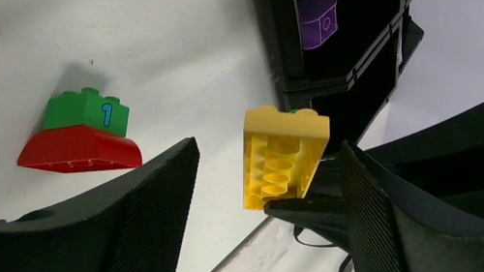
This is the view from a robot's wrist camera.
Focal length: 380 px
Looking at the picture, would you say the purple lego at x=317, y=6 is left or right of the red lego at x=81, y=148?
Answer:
Right
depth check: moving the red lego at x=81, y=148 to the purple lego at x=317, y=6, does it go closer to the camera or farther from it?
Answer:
Farther
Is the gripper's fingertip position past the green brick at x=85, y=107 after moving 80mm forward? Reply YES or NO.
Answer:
YES
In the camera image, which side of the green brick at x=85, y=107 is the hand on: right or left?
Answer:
Right
